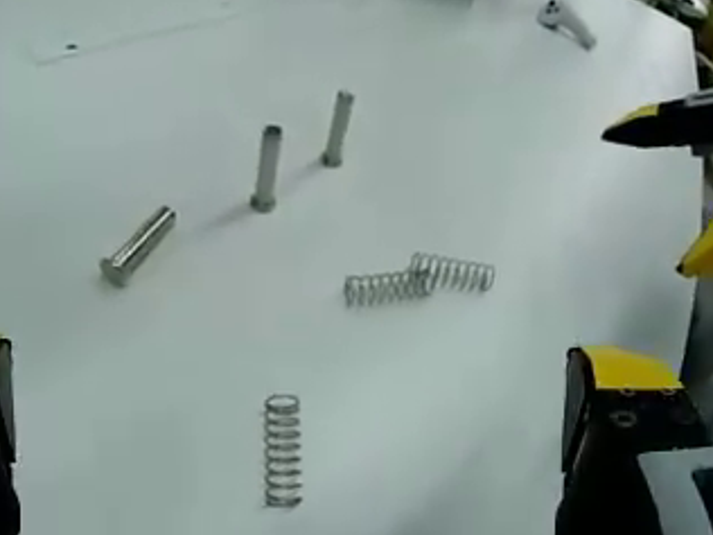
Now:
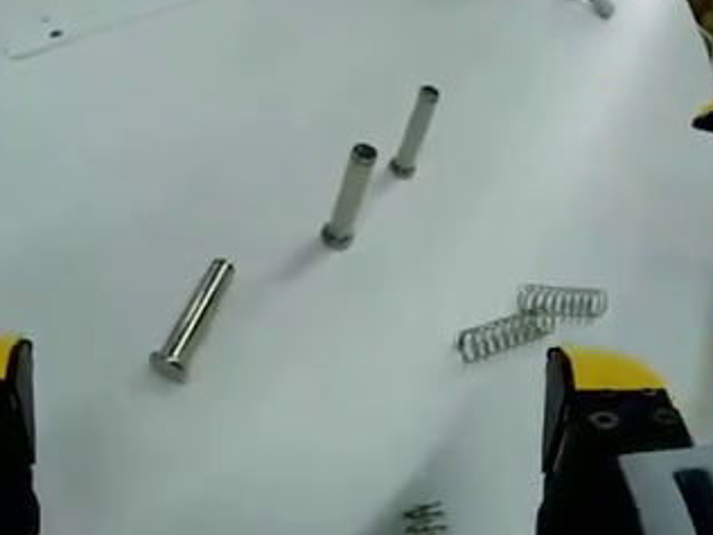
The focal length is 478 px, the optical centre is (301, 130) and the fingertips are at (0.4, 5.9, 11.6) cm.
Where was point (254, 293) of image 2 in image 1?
[190, 236]
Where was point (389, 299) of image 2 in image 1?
[296, 251]
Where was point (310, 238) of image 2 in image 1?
[241, 202]
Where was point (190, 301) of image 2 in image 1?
[137, 231]
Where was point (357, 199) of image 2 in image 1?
[272, 171]
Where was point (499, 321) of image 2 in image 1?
[385, 275]
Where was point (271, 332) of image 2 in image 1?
[197, 262]
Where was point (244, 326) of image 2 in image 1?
[179, 258]
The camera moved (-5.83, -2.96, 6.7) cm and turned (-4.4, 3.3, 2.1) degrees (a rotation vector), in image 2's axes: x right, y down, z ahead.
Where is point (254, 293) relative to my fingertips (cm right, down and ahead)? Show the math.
Same point in image 1: (190, 236)
Lens distortion: small
With the camera's turn undone = (190, 236) rotated by (4.4, -3.3, -2.1) degrees = (166, 204)
Shift in y = 204 − 293 = -89 px
Pixels from centre = 204 − 130 = 74 px
Depth = (focal length × move down − pixels from centre × move ahead) ÷ shift = (478 × (-2.96) − 74 × 6.7) ÷ (-89) = (-1414.88 − 495.8) ÷ (-89) = -1910.68 ÷ (-89) = 21.5 cm
Right of the camera ≈ -2.2 cm
Down from the camera ≈ 7.7 cm
From the fingertips = (right, down, depth) − fingertips = (-2.2, 7.7, 21.5) − (0.4, 5.9, 11.6) = (-2.6, 1.8, 9.9) cm
If I closed now, would that point be between the fingertips? no
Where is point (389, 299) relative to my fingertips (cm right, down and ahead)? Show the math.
Same point in image 1: (296, 251)
Lens distortion: small
With the camera's turn undone = (296, 251) rotated by (4.4, -3.3, -2.1) degrees = (272, 213)
Shift in x = 272 − 389 = -117 px
Pixels from centre = 272 − 301 = -29 px
Depth = (focal length × move right − pixels from centre × move ahead) ÷ shift = (478 × (-5.83) − (-29) × 6.7) ÷ (-117) = (-2786.74 − (-194.3)) ÷ (-117) = -2592.44 ÷ (-117) = 22.2 cm
Right of the camera ≈ 4.3 cm
Down from the camera ≈ 8.3 cm
From the fingertips = (right, down, depth) − fingertips = (4.3, 8.3, 22.2) − (0.4, 5.9, 11.6) = (3.9, 2.4, 10.6) cm
If I closed now, would that point be between the fingertips? no
